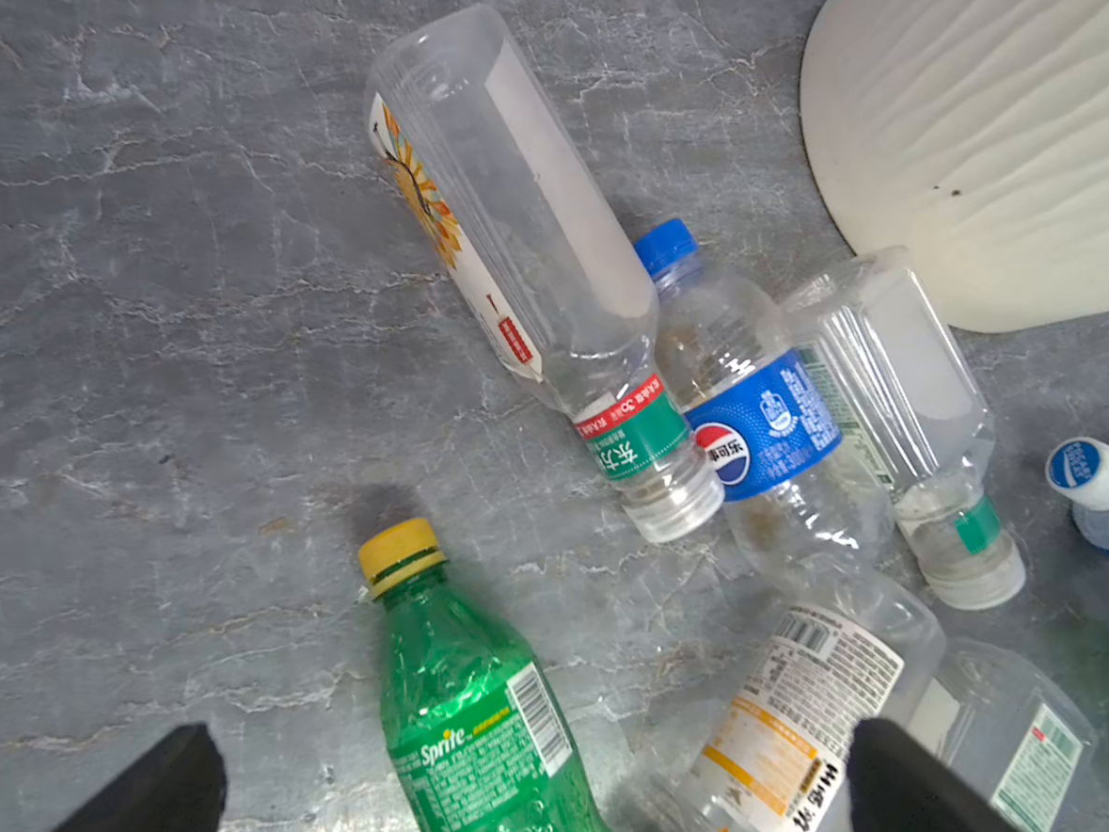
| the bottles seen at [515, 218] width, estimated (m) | 0.065 |
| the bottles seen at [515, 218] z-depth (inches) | 9.2 |
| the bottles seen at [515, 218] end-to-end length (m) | 0.205 |
